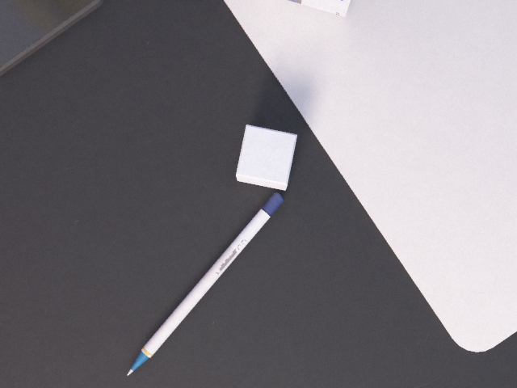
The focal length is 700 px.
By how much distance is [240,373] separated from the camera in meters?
0.398

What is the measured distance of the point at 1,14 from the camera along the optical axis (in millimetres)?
411

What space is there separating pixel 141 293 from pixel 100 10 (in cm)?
16.9

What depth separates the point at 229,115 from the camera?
413mm

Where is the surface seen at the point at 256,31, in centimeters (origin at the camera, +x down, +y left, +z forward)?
(-9.6, 0.1, 41.6)

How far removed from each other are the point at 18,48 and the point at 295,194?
0.595 ft

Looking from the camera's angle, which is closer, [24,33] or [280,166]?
[280,166]

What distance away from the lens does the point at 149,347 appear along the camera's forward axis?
39.3 centimetres

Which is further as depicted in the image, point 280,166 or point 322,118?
point 322,118

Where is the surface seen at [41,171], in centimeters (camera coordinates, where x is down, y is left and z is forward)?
(-1.3, 12.6, 41.0)

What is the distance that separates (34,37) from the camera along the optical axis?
0.409m

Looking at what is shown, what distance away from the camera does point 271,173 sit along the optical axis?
1.249 ft

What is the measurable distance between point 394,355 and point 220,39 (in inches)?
8.23

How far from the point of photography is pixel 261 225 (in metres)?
0.401

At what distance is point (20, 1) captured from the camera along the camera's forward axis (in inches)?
16.19

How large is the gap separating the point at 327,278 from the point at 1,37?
0.235m
